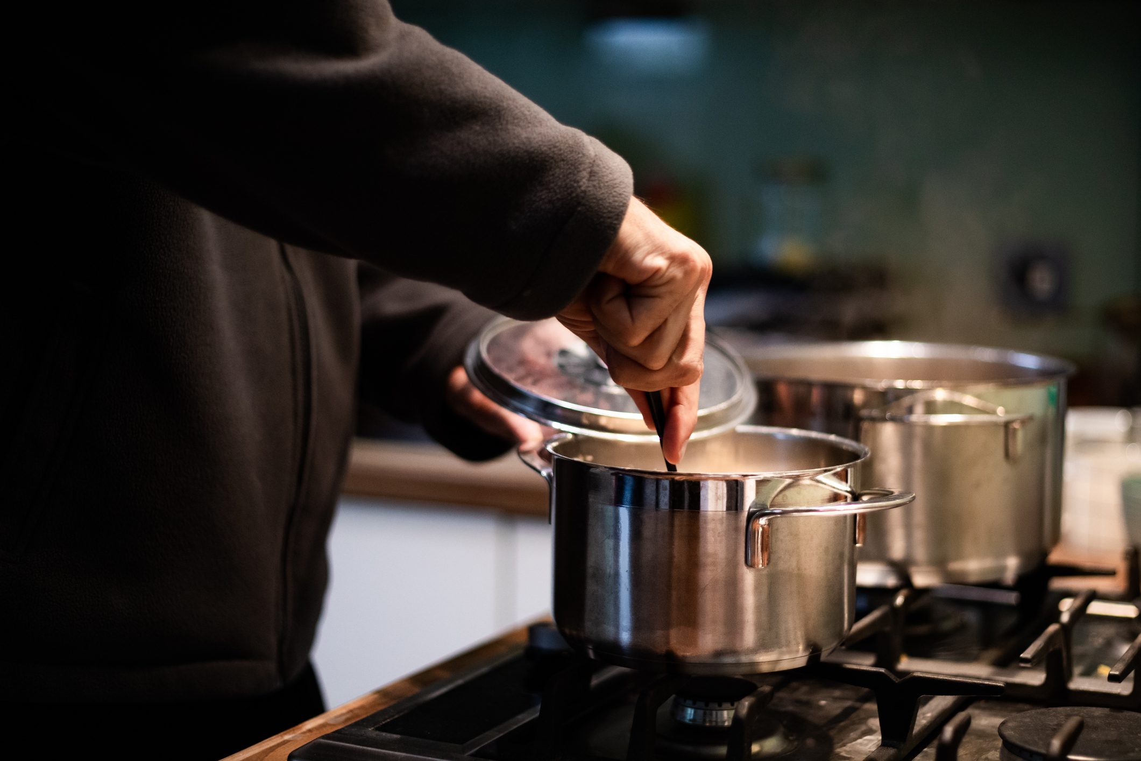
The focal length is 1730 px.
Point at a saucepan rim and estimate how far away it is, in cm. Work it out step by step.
Position in the image: (908, 353)
Endpoints: (744, 359), (1075, 368)
Span in the image = √((1075 - 744)² + (368 - 359)²) = 331 px
True span ≈ 25.7 cm
Depth = focal length × true span / span in the image = 1730 × 25.7 / 331 = 134.3 cm
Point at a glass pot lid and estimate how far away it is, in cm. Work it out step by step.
Position in the image: (588, 386)
Endpoints: (465, 363), (752, 406)
Span in the image = √((752 - 465)² + (406 - 363)²) = 290 px
True span ≈ 19.1 cm
Depth = focal length × true span / span in the image = 1730 × 19.1 / 290 = 113.9 cm
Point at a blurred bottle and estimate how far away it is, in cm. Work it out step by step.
Position in the image: (787, 216)
Endpoints: (781, 270), (794, 157)
Span in the image = √((794 - 781)² + (270 - 157)²) = 114 px
True span ≈ 16.6 cm
Depth = focal length × true span / span in the image = 1730 × 16.6 / 114 = 251.9 cm
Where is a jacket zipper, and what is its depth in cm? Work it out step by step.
Position in the image: (302, 446)
Endpoints: (284, 248), (284, 676)
Span in the image = 676 - 248 = 428 px
True span ≈ 29.1 cm
Depth = focal length × true span / span in the image = 1730 × 29.1 / 428 = 117.6 cm
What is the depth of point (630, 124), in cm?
263.2
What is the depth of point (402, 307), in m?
1.306
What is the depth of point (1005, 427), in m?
1.138
